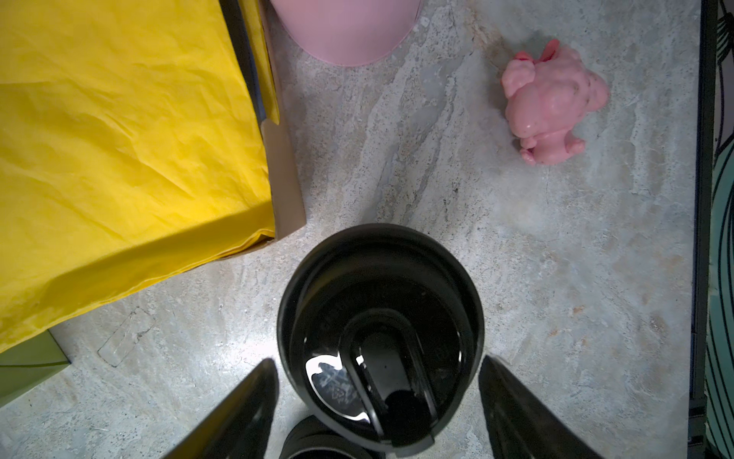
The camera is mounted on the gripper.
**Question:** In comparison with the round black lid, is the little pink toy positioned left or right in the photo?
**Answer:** Right

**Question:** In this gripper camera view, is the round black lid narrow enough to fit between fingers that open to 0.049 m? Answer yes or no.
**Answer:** No

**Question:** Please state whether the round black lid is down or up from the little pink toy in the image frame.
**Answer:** Down

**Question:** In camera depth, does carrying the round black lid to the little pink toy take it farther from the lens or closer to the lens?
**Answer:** Farther

